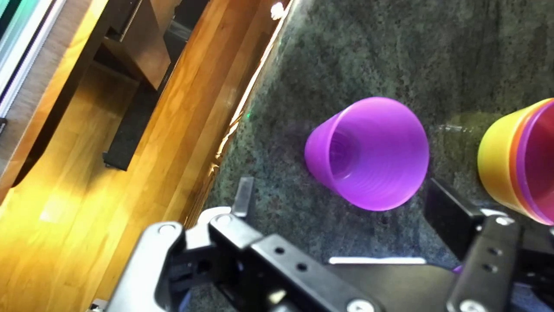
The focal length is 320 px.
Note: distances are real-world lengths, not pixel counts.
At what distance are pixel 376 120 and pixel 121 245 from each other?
3.900 feet

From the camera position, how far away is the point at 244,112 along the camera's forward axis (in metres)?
0.288

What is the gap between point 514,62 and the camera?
34.3 centimetres

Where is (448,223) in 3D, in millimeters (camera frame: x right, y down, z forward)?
(73, 29, 137)

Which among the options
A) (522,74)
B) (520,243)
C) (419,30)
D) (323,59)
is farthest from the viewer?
(522,74)

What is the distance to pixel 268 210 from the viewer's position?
11.17 inches

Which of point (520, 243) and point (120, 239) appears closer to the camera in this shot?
point (520, 243)

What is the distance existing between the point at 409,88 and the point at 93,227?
3.920ft

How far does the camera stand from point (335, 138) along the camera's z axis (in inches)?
11.57

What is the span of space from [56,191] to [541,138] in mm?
1320

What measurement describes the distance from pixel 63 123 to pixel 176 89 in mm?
404

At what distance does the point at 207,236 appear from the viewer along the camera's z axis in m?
0.113

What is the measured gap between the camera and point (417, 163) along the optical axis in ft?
0.748

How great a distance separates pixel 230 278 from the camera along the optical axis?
0.116 m

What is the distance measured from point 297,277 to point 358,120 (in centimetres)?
20.2

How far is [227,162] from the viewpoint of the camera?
0.920ft

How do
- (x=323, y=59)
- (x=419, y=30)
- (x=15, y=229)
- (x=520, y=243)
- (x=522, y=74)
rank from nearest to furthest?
(x=520, y=243)
(x=323, y=59)
(x=419, y=30)
(x=522, y=74)
(x=15, y=229)

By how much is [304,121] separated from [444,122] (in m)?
0.149

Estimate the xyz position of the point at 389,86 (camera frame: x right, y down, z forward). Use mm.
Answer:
(107, -68, 309)

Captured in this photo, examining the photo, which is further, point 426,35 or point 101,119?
point 101,119

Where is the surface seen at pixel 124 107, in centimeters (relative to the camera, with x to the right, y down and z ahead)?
(-56.2, -18.2, 115.6)

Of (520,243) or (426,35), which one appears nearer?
(520,243)

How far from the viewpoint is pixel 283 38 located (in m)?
0.289
